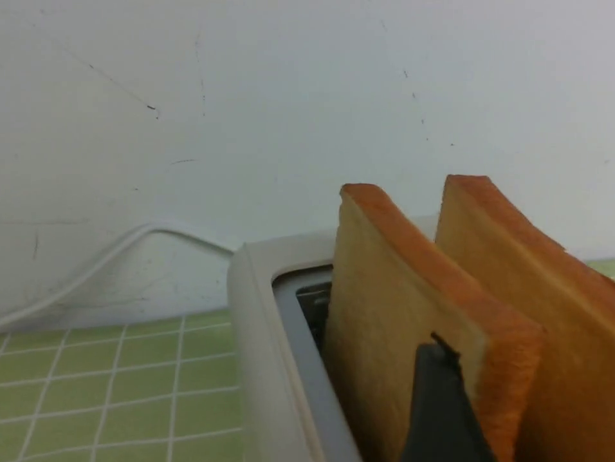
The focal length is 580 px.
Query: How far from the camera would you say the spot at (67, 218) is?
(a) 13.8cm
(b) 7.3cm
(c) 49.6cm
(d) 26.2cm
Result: (c) 49.6cm
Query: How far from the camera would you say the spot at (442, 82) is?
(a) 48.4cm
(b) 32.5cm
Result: (a) 48.4cm
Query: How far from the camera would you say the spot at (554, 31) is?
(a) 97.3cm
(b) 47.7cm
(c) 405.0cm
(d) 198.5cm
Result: (b) 47.7cm
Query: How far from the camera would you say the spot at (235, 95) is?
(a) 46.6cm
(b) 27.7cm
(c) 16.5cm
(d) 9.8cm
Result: (a) 46.6cm
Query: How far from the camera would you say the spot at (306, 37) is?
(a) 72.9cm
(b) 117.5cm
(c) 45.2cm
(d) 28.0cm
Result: (c) 45.2cm
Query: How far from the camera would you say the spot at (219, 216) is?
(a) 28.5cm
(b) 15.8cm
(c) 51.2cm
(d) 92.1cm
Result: (c) 51.2cm
